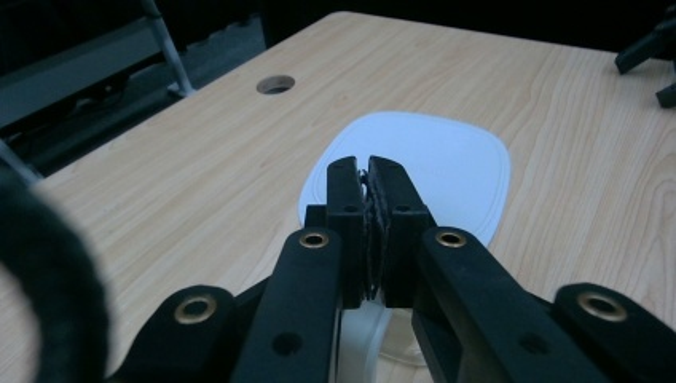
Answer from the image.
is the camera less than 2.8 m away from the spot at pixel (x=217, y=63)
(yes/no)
Yes
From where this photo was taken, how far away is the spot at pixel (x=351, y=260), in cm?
8.4 cm
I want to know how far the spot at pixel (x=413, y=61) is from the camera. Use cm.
45.8 cm
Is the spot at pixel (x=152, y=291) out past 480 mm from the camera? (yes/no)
No
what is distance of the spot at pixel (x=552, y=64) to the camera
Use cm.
42.1 cm
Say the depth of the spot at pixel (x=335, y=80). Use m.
0.438 m
